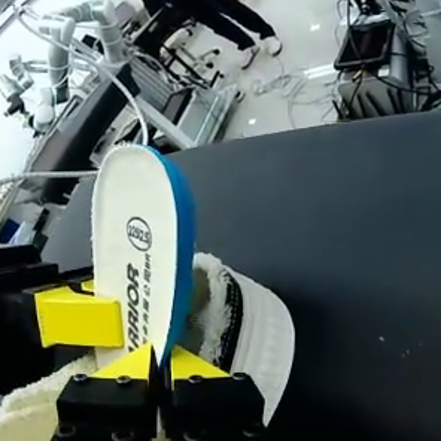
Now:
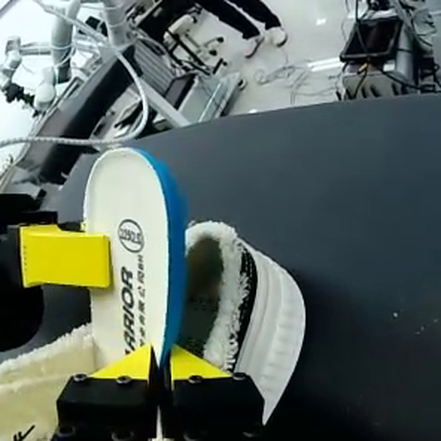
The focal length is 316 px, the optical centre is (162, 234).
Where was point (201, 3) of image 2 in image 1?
[196, 16]
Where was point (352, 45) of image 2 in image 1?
[346, 52]
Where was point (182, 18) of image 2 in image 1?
[177, 32]
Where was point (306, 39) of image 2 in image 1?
[301, 47]
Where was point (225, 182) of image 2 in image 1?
[223, 209]
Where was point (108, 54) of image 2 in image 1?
[104, 73]
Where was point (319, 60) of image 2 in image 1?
[315, 67]
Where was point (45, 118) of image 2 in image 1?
[45, 139]
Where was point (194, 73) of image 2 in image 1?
[191, 88]
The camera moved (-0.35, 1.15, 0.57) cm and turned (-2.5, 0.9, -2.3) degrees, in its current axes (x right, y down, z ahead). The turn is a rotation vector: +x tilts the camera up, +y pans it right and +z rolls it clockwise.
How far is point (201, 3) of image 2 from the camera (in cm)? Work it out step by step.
In image 1: (196, 16)
Lens distortion: too large to triangulate
Depth by eye ≈ 178.3 cm
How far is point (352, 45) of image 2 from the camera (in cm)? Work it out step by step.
In image 1: (346, 52)
Lens distortion: too large to triangulate
Depth by eye ≈ 73.1 cm
